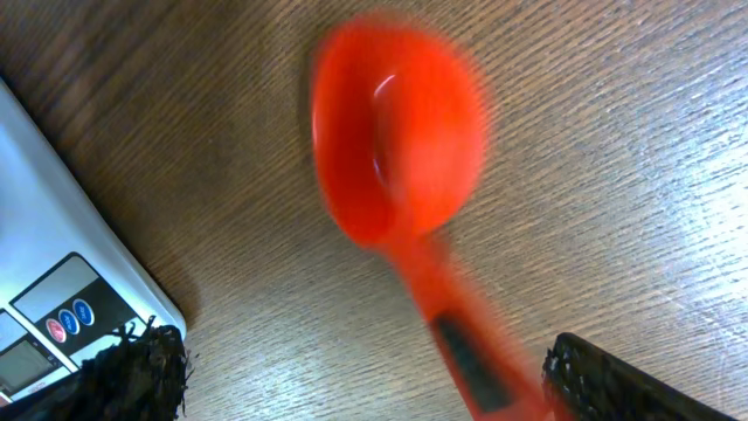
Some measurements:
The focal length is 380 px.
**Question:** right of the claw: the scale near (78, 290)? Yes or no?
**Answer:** no

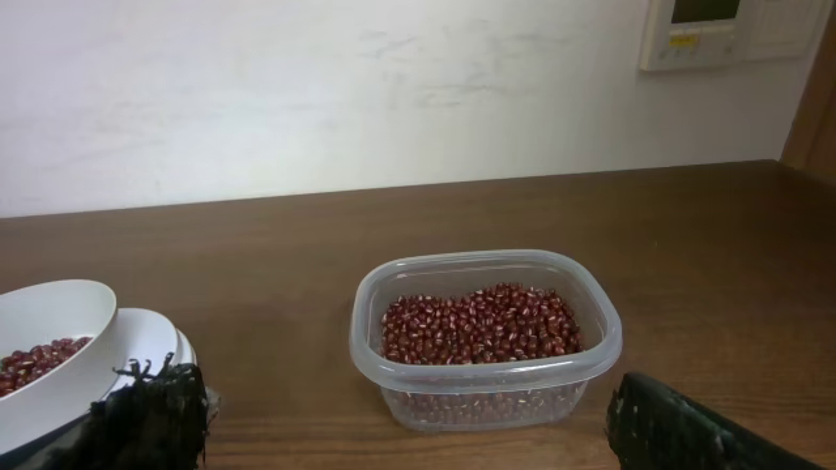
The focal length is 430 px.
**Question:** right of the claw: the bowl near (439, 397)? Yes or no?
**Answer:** yes

